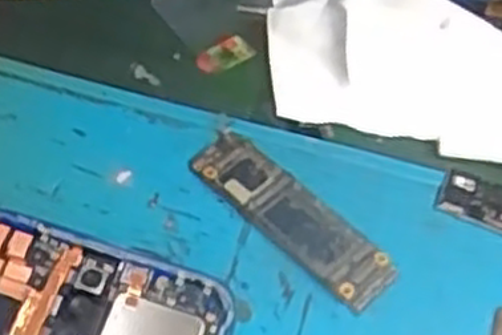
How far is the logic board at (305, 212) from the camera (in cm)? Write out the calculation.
Endpoints: (208, 144), (381, 293)
Physical span ≈ 6.4 cm
Span in pixels = √((381 − 208)² + (293 − 144)²) = 228 px
Focal length ≈ 930 px
Distance = focal length × physical span / span in pixels = 930 × 6.4 / 228 = 26.1 cm
